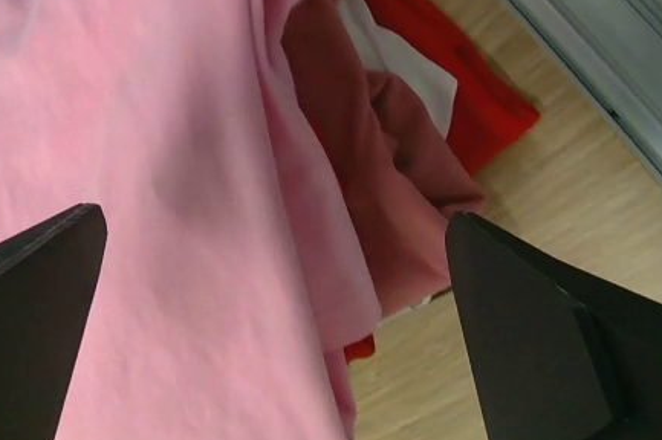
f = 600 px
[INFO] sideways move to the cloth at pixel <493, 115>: Right 9.5 centimetres.
